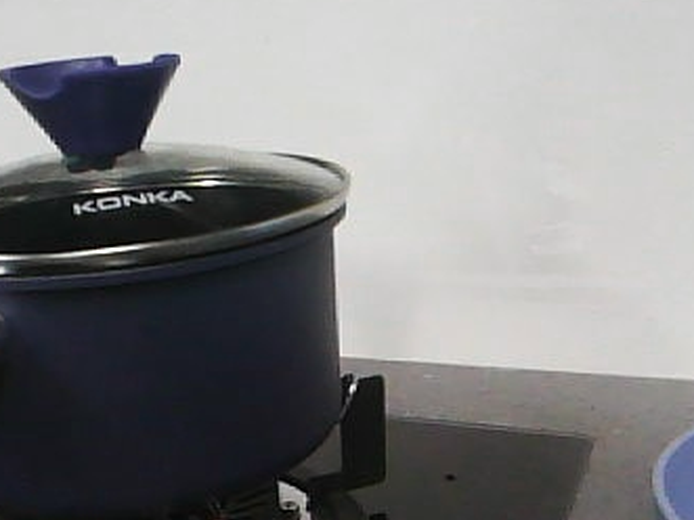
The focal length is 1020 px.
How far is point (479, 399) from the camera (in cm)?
57.2
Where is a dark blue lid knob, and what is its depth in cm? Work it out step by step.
Position in the image: (93, 105)
Edges: (88, 57), (91, 162)
Size in pixels = √((91 − 88)² + (162 − 57)²) = 105 px
Real size ≈ 3.4 cm
Distance from the camera = focal length × real size ÷ size in pixels = 1020 × 3.4 ÷ 105 = 33.0 cm
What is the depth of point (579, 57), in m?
0.546
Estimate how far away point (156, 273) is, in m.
0.294
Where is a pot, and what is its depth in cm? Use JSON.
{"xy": [101, 342], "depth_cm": 30.0}
